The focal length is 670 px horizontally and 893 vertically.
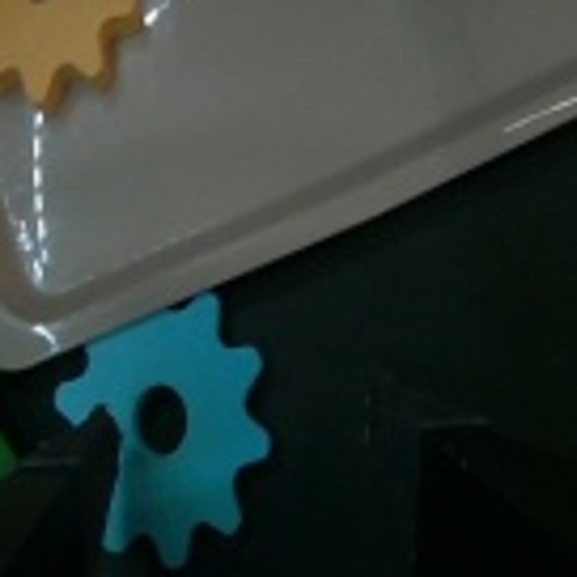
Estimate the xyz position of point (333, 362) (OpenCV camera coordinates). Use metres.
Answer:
(0.011, 0.014, 0.168)

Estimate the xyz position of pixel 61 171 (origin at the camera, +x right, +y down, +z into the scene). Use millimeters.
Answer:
(-60, -23, 171)

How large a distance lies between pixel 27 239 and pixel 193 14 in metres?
0.062

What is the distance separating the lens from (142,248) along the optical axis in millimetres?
169

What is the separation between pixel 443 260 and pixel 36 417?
0.353ft

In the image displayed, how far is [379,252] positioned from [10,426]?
0.100m

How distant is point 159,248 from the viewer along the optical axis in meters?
0.169

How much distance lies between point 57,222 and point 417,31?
10.0 centimetres

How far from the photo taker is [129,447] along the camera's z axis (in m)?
0.161

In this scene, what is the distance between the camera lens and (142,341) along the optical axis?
0.537 ft

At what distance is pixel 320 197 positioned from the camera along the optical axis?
0.169m

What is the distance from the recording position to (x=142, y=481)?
160 mm

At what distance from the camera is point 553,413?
0.168 m

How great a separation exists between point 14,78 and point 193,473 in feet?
0.294

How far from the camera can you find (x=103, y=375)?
16.3cm

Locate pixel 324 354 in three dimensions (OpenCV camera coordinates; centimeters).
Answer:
(0.9, 1.2, 16.8)

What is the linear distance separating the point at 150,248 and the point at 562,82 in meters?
0.109

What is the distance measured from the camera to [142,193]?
0.171 meters
